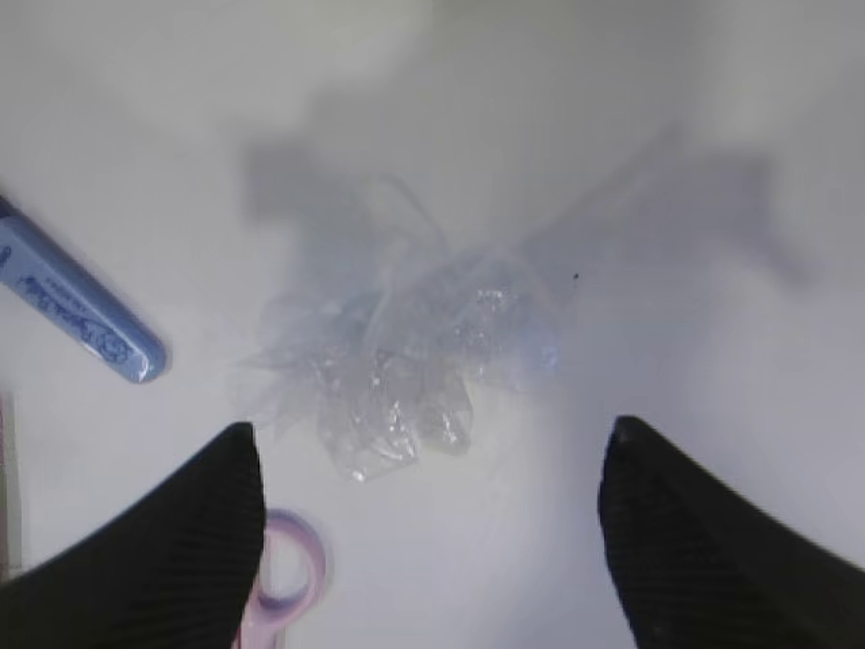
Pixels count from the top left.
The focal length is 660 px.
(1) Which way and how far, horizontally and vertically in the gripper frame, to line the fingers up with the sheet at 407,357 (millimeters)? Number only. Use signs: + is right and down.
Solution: [-5, 31]
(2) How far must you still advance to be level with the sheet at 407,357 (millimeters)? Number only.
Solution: 85
